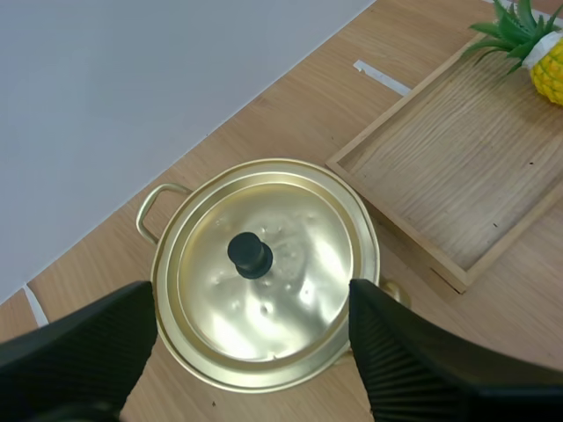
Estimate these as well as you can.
How wide does the hand have to open to take the black knob at (251, 255)? Approximately 2.3cm.
How far is the black knob at (251, 255) from where the picture was taken? Approximately 21.9cm.
Tell me the distance between the camera and the wooden tray at (456, 169). Approximately 30.8cm.
If I'm looking through this camera, how far away is the gold pot at (252, 302)? Approximately 23.2cm.
